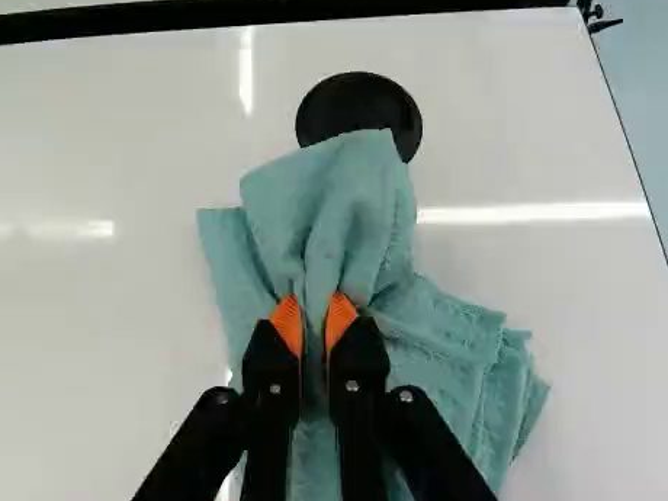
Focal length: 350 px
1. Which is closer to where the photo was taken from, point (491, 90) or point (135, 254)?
point (135, 254)
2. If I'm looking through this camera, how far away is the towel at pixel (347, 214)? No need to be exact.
about 16 centimetres
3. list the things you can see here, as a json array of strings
["teal cloth", "black round object", "white glossy table", "black gripper with orange tips"]
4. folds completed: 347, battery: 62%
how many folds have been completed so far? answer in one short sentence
347 folds have been completed so far.
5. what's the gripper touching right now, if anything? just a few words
a teal cloth
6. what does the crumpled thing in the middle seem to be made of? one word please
fabric
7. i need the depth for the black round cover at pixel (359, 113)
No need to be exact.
about 25 centimetres
